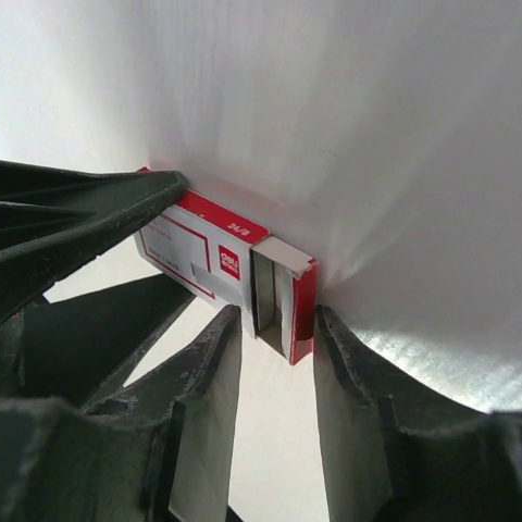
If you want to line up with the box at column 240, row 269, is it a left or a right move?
left
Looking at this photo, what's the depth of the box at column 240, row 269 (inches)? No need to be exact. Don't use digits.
six inches
